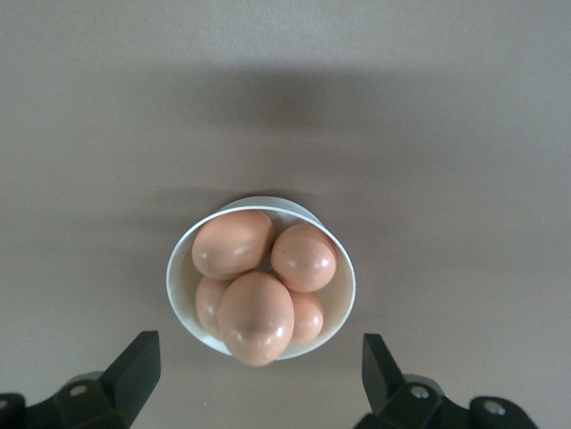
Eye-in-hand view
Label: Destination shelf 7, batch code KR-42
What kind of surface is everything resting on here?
It's a plain, smooth grey surface with some soft shadows on it.
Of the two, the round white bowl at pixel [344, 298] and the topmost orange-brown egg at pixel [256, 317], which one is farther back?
the round white bowl
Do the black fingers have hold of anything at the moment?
No, the fingers are open and aren't holding anything.
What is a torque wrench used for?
Tightening bolts to a set torque
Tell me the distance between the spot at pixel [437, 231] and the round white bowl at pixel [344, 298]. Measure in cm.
roughly 8.5 cm
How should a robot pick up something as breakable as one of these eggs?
It should close its fingers slowly and use only a light, even grip so the shell doesn't crack.
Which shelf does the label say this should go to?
The label says it should go to shelf 7.
